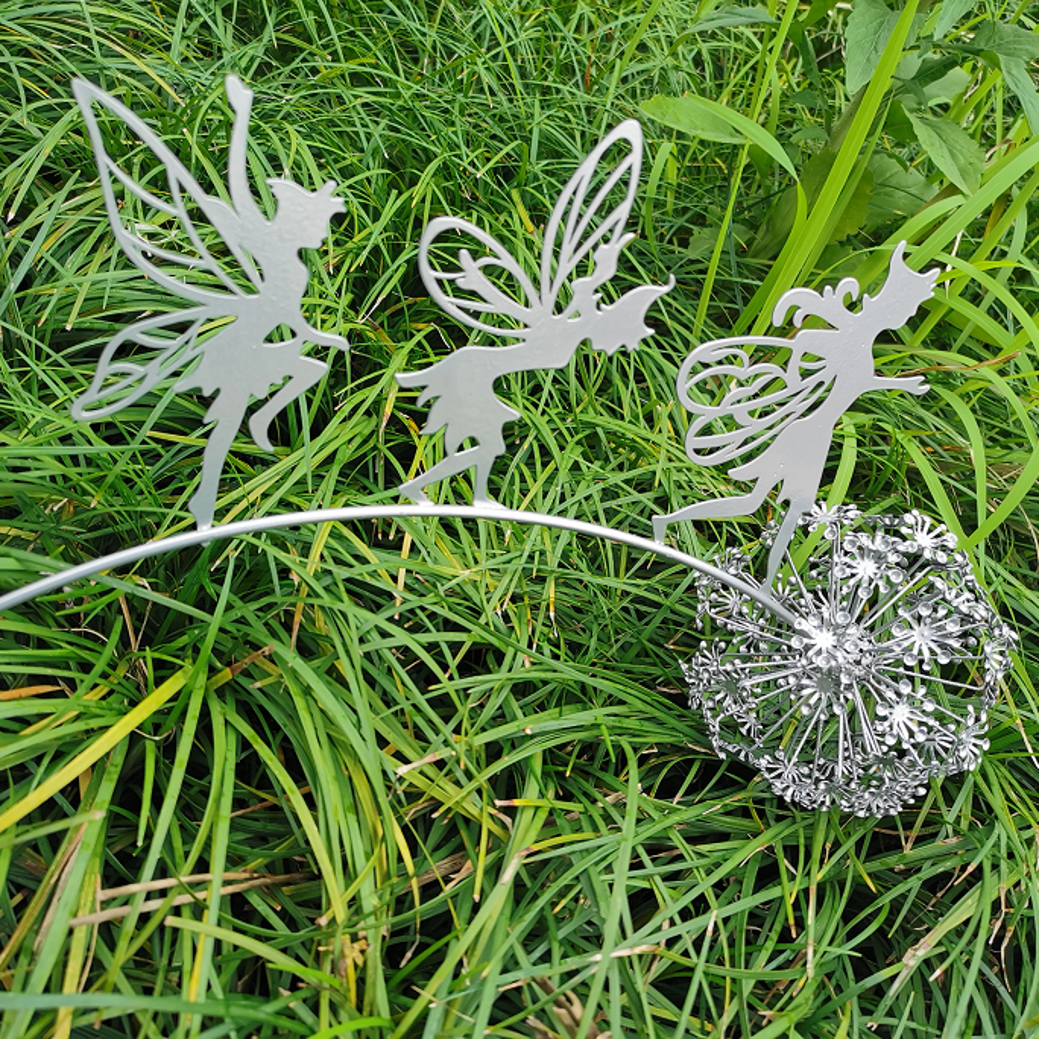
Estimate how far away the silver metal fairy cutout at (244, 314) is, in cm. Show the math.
Endpoints: (75, 82), (208, 526)
Physical size ≈ 12.1 cm
Apparent size = √((208 − 75)² + (526 − 82)²) = 463 px
Focal length ≈ 1370 px
Distance = focal length × physical size / apparent size = 1370 × 12.1 / 463 = 35.8 cm
